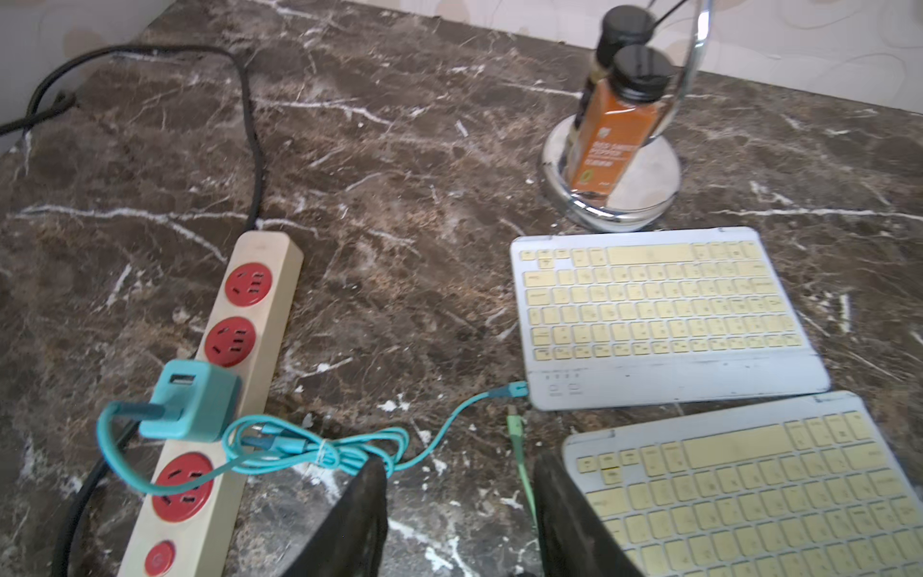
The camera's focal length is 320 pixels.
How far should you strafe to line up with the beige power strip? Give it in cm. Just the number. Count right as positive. -17
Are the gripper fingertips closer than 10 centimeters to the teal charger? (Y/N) N
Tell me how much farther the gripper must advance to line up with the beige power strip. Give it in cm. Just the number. 4
